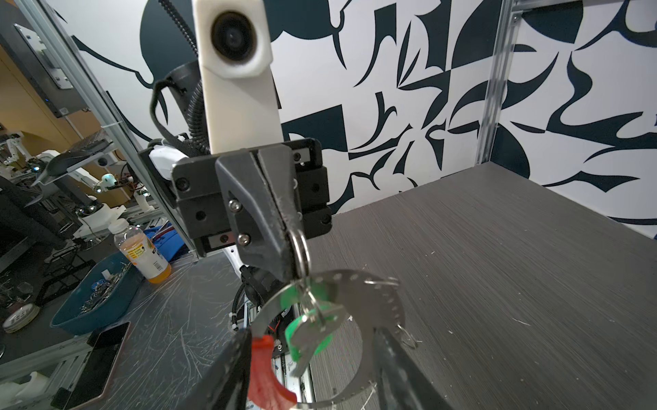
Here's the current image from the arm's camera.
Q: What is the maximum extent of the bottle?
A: around 19.5 cm
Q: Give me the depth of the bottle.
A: around 62.6 cm
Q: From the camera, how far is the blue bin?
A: around 60.4 cm
